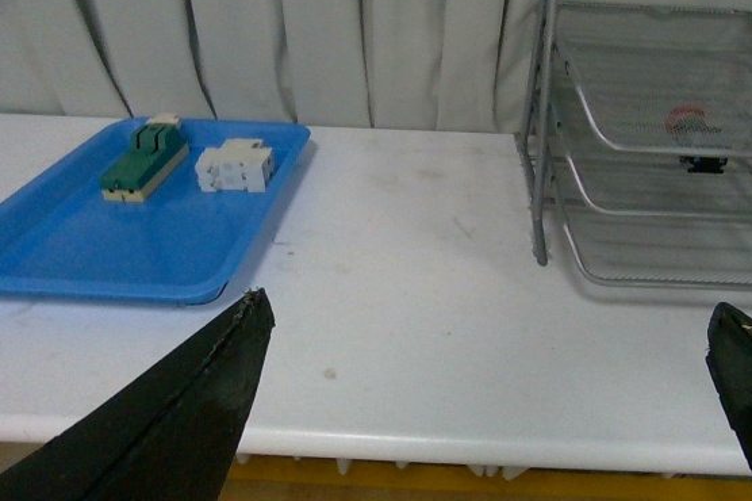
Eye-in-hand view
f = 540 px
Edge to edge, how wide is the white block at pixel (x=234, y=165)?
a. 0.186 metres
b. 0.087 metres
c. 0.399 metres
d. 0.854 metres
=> b.
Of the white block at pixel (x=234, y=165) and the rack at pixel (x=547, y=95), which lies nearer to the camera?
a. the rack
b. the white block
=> a.
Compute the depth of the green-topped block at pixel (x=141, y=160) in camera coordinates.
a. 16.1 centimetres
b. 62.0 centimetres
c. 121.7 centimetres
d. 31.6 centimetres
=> b.
